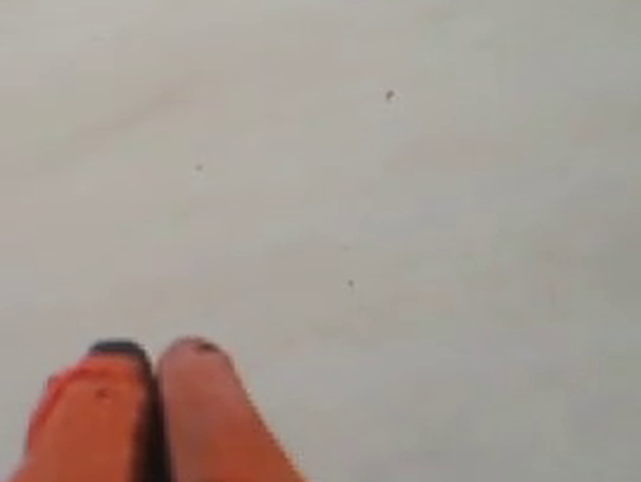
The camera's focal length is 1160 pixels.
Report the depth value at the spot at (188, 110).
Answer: About 50.6 centimeters.
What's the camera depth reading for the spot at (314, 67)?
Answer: About 51.7 centimeters.
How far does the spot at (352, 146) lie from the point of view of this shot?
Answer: Roughly 46.7 centimeters.
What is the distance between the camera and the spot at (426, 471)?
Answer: About 34.7 centimeters from the camera.
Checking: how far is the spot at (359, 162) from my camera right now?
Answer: That's 45.9 centimeters.
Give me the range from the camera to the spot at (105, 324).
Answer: 40.9 centimeters from the camera.
